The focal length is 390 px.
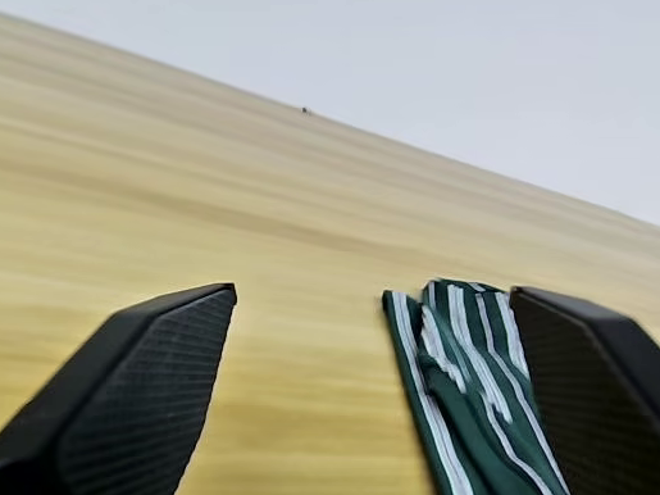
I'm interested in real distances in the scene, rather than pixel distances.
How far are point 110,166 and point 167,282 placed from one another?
0.151m

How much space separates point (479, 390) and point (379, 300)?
3.48 inches

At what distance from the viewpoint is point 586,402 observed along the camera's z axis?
0.204ft

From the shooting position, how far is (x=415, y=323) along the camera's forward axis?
26.1cm

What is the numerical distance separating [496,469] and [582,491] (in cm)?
13.3

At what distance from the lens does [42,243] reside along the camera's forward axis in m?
0.220

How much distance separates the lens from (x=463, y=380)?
223 mm

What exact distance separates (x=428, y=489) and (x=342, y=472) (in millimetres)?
39

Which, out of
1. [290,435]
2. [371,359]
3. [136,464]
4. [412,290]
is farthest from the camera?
[412,290]

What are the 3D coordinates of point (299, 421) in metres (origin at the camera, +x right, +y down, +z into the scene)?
(-0.013, 0.076, 0.170)

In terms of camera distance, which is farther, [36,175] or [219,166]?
[219,166]

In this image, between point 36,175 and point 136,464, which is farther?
point 36,175

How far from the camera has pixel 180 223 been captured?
11.08 inches

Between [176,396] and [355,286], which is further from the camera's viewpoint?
[355,286]

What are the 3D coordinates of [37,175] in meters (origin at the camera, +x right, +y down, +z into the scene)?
(-0.194, -0.048, 0.275)

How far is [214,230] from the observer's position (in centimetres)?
28.8

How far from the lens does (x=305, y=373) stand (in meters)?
0.195

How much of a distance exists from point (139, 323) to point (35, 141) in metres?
0.326

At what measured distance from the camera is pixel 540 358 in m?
0.079

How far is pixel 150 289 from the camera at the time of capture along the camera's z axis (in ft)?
0.707

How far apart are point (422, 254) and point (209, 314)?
0.308 metres

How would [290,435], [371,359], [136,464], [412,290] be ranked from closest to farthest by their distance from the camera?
[136,464]
[290,435]
[371,359]
[412,290]

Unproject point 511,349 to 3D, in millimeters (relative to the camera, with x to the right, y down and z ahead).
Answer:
(131, 74, 269)
